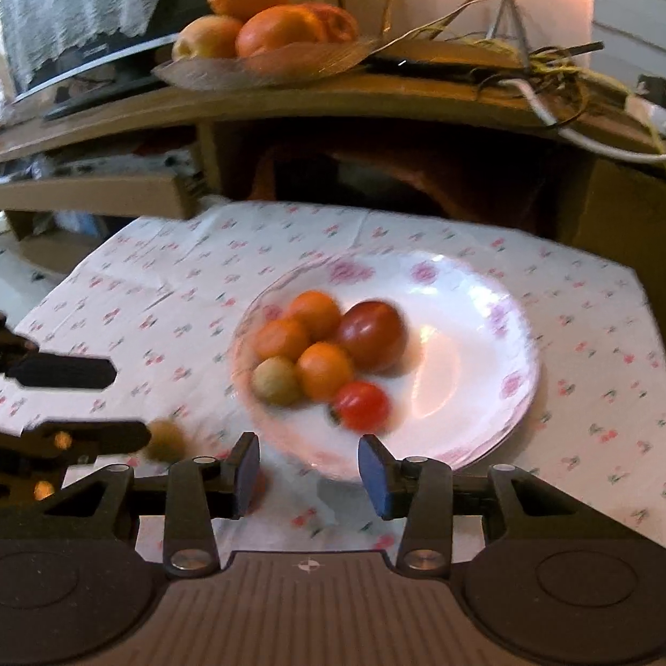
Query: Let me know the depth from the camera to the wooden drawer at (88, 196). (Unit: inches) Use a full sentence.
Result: The wooden drawer at (88, 196) is at a depth of 18.4 inches.
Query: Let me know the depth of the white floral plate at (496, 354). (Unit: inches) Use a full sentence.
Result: The white floral plate at (496, 354) is at a depth of 8.9 inches.
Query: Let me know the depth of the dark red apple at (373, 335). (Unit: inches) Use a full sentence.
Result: The dark red apple at (373, 335) is at a depth of 8.8 inches.
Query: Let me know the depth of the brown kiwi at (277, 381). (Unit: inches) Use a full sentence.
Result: The brown kiwi at (277, 381) is at a depth of 8.5 inches.
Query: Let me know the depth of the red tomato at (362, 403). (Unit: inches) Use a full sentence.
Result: The red tomato at (362, 403) is at a depth of 7.9 inches.
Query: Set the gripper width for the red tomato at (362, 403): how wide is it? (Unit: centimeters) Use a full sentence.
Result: The red tomato at (362, 403) is roughly 3.0 centimeters across.
